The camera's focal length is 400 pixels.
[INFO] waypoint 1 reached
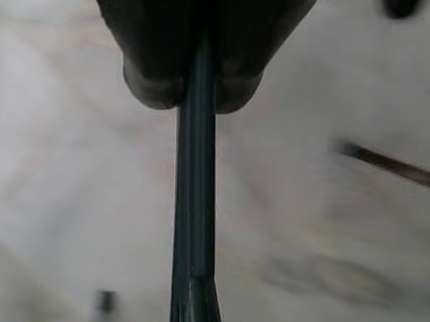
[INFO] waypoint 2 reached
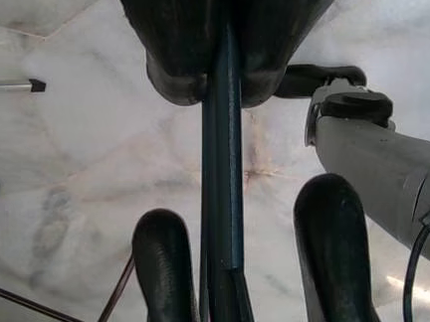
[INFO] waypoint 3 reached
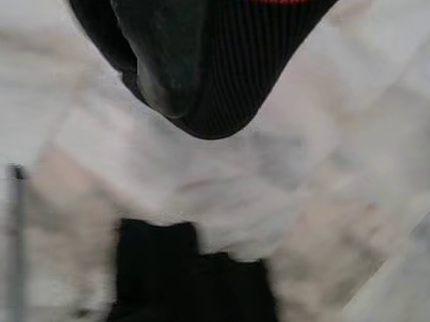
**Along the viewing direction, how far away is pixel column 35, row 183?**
0.866 m

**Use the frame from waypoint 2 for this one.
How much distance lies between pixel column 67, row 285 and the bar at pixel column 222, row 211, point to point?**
1.125 m

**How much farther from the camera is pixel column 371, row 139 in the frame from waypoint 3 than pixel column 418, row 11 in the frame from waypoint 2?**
0.154 m

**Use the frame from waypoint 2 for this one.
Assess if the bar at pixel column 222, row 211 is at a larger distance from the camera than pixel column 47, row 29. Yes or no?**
no

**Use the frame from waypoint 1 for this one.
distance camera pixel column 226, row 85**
0.081 m

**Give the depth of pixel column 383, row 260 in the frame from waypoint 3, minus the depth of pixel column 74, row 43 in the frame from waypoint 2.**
0.319 m

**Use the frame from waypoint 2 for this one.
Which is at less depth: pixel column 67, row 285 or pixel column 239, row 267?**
pixel column 239, row 267

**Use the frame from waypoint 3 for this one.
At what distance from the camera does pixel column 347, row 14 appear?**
0.759 m

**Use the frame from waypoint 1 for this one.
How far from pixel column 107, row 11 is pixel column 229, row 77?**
0.026 m

